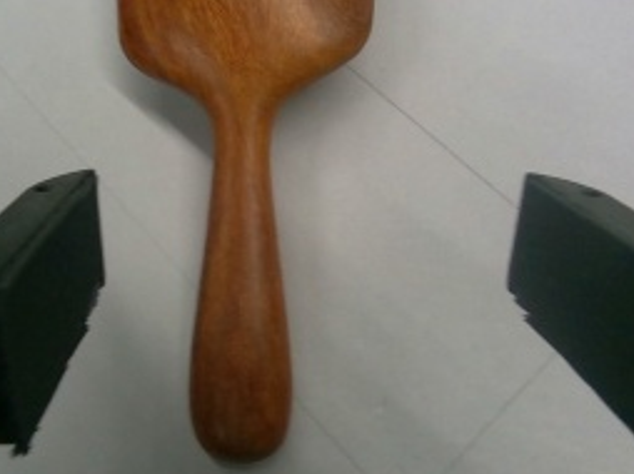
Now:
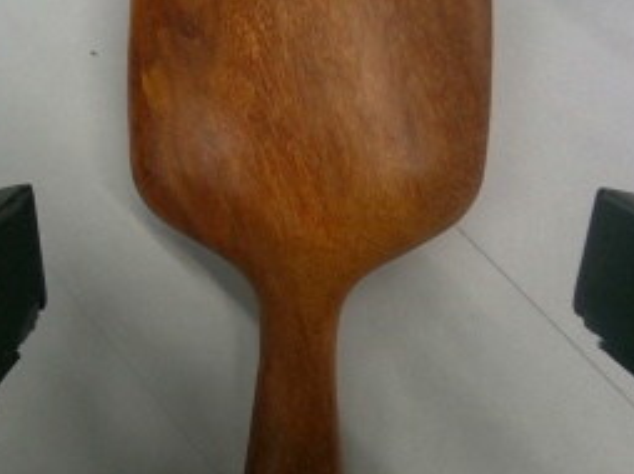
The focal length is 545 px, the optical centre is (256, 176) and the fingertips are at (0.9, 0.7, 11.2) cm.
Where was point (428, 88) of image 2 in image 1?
out of view
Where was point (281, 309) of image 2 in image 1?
[224, 119]
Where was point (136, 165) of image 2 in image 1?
[121, 32]
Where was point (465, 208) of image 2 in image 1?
[360, 43]
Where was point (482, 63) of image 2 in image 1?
out of view
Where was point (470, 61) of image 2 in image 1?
out of view
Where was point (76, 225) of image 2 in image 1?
[84, 107]
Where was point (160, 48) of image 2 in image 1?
out of view
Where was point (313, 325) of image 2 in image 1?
[248, 129]
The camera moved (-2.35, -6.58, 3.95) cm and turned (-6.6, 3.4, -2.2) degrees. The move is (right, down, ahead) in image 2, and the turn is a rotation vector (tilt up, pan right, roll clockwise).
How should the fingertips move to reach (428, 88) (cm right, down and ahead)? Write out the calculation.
Same point in image 1: out of view, so can't triangulate
Depth by eye ≈ 11.8 cm
Right of the camera = (x - centre x) · depth / focal length = (428 - 256) · 11.8 / 545 = 3.7 cm
Down from the camera = (y - centre y) · depth / focal length = (88 - 176) · 11.8 / 545 = -1.9 cm
Offset = (right, down, depth) - fingertips = (3.7, -1.9, 11.8) - (0.9, 0.7, 11.2) = (2.8, -2.6, 0.6) cm
Between the fingers? no
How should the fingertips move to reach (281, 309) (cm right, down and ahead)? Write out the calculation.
Same point in image 1: (224, 119)
Lens distortion: small
Corrected for the turn = (224, 119) rotated by (6.6, -3.4, 2.2) degrees = (194, 52)
Parallax in y = 52 - 309 = -257 px
Pixels from centre = 52 - 176 = -124 px
Depth = (focal length · move down - pixels from centre · move ahead) / parallax = (545 · (-6.58) - (-124) · 3.95) / (-257) = (-3586.1 - (-489.8)) / (-257) = -3096.3 / (-257) = 12.0 cm
Right of the camera = (x - centre x) · depth / focal length = (281 - 256) · 12.0 / 545 = 0.6 cm
Down from the camera = (y - centre y) · depth / focal length = (309 - 176) · 12.0 / 545 = 2.9 cm
Offset = (right, down, depth) - fingertips = (0.6, 2.9, 12.0) - (0.9, 0.7, 11.2) = (-0.3, 2.2, 0.8) cm
Between the fingers? no
